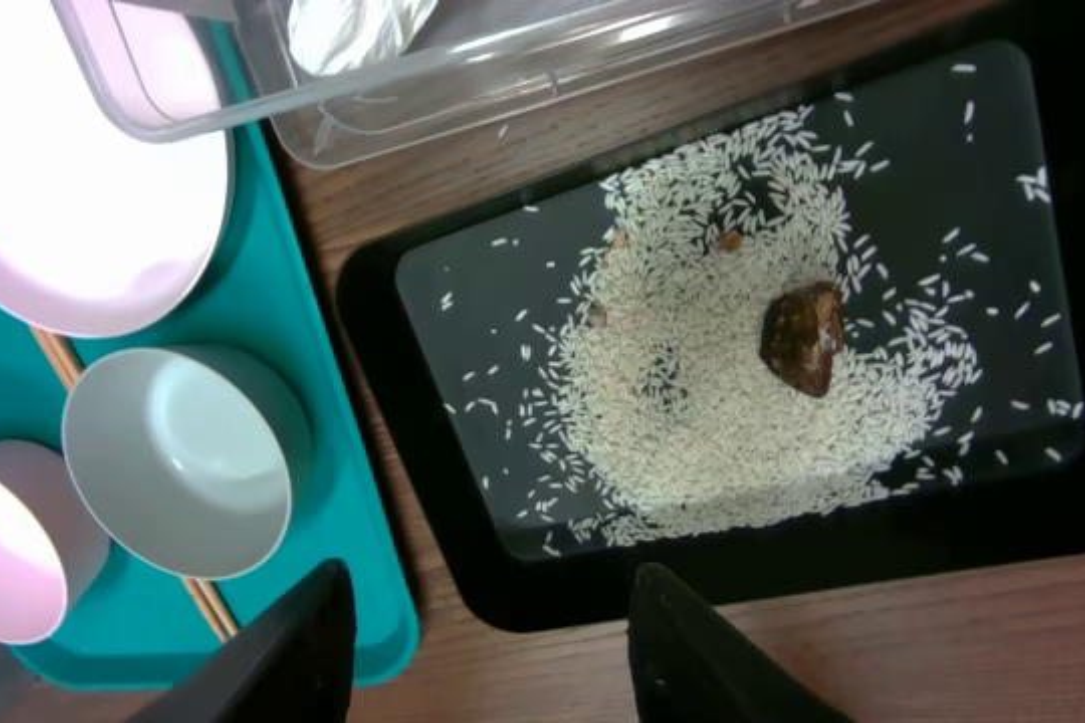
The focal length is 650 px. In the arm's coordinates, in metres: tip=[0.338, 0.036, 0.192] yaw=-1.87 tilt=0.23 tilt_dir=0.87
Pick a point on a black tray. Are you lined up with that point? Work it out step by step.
Black tray: pixel (1037, 513)
Spot straight below the gripper: (589, 291)
Error right in the image ≈ 0.176 m
Error up in the image ≈ -0.071 m
Image right, in the arm's axes = (cos(yaw), sin(yaw)) = (cos(-1.87), sin(-1.87)) = (-0.295, -0.956)
Image up, in the arm's axes = (-sin(yaw), cos(yaw)) = (0.956, -0.295)
Move = error right · image right + error up · image up = 0.176 · (-0.295, -0.956) + (-0.071) · (0.956, -0.295) = (-0.120, -0.147) m
Target = tip + move = (0.338, 0.036) + (-0.120, -0.147) = (0.218, -0.111) m
Distance to move = √((-0.120)² + (-0.147)²) = 0.190 m
Lined up (within 0.02 m)? 0.190 ≥ 0.02, so no
